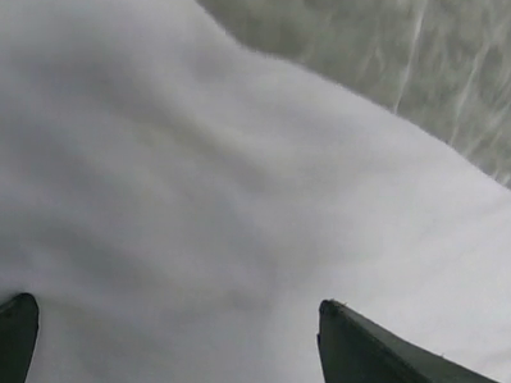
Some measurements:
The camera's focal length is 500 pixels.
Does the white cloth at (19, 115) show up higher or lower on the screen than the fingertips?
In the shot, the white cloth at (19, 115) appears higher than the fingertips.
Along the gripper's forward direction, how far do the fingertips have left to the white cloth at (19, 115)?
30 millimetres.
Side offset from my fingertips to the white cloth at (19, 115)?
Roughly 40 millimetres left.
